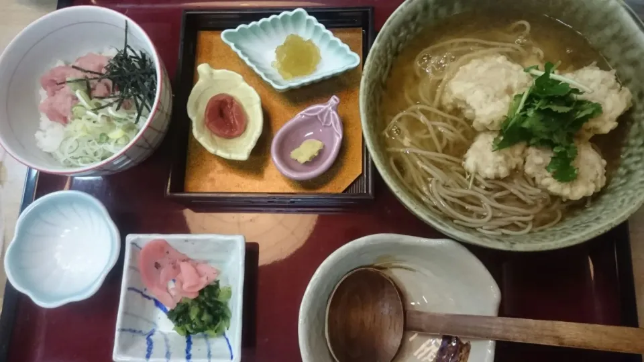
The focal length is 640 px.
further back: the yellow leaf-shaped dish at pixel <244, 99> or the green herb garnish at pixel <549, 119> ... The yellow leaf-shaped dish
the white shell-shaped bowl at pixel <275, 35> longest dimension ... 0.106 m
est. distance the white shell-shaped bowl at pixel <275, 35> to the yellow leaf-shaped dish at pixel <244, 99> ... 0.059 m
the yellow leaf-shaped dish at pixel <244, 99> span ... 0.076 m
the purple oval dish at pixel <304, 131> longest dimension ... 0.069 m
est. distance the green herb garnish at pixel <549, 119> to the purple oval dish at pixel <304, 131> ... 0.175 m
